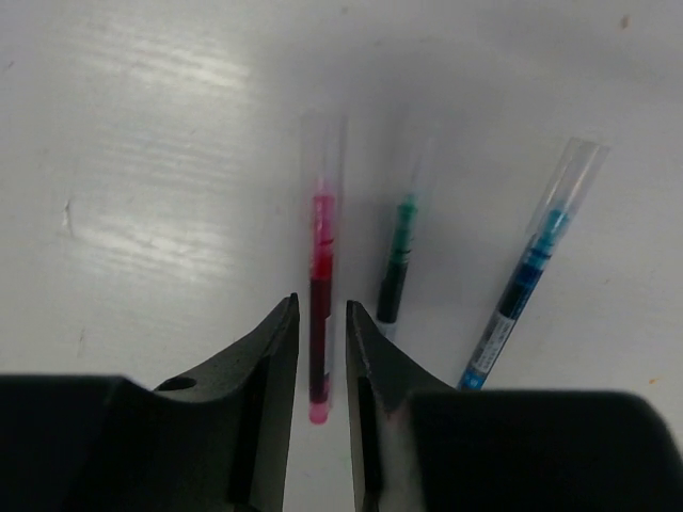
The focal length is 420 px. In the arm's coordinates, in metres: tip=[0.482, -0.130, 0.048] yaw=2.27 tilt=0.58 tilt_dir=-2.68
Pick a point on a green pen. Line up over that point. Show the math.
Green pen: pixel (396, 268)
Where the gripper would land: (316, 280)
Error right in the picture ≈ 0.034 m
Error up in the picture ≈ 0.004 m
Picture right, in the arm's axes = (cos(yaw), sin(yaw)) = (cos(2.27), sin(2.27)) = (-0.644, 0.765)
Picture up, in the arm's axes = (-sin(yaw), cos(yaw)) = (-0.765, -0.644)
Move = error right × picture right + error up × picture up = 0.034 × (-0.644, 0.765) + 0.004 × (-0.765, -0.644) = (-0.025, 0.023) m
New position = tip + move = (0.482, -0.130) + (-0.025, 0.023) = (0.457, -0.107) m
Distance to move = √((-0.025)² + 0.023²) = 0.034 m
Lined up before moving (within 0.02 m)? 0.034 ≥ 0.02, so no
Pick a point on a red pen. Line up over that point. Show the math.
Red pen: pixel (320, 309)
Where the gripper would land: (316, 280)
Error right in the picture ≈ 0.002 m
Error up in the picture ≈ -0.013 m
Picture right, in the arm's axes = (cos(yaw), sin(yaw)) = (cos(2.27), sin(2.27)) = (-0.644, 0.765)
Picture up, in the arm's axes = (-sin(yaw), cos(yaw)) = (-0.765, -0.644)
Move = error right × picture right + error up × picture up = 0.002 × (-0.644, 0.765) + (-0.013) × (-0.765, -0.644) = (0.009, 0.010) m
New position = tip + move = (0.482, -0.130) + (0.009, 0.010) = (0.491, -0.120) m
Distance to move = √(0.009² + 0.010²) = 0.013 m
Lined up before moving (within 0.02 m)? 0.013 < 0.02, so yes
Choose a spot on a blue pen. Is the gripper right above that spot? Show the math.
Blue pen: pixel (528, 280)
Where the gripper would land: (316, 280)
Error right in the picture ≈ 0.094 m
Error up in the picture ≈ -0.003 m
Picture right, in the arm's axes = (cos(yaw), sin(yaw)) = (cos(2.27), sin(2.27)) = (-0.644, 0.765)
Picture up, in the arm's axes = (-sin(yaw), cos(yaw)) = (-0.765, -0.644)
Move = error right × picture right + error up × picture up = 0.094 × (-0.644, 0.765) + (-0.003) × (-0.765, -0.644) = (-0.058, 0.074) m
New position = tip + move = (0.482, -0.130) + (-0.058, 0.074) = (0.424, -0.056) m
Distance to move = √((-0.058)² + 0.074²) = 0.094 m
Lined up (within 0.02 m)? 0.094 ≥ 0.02, so no
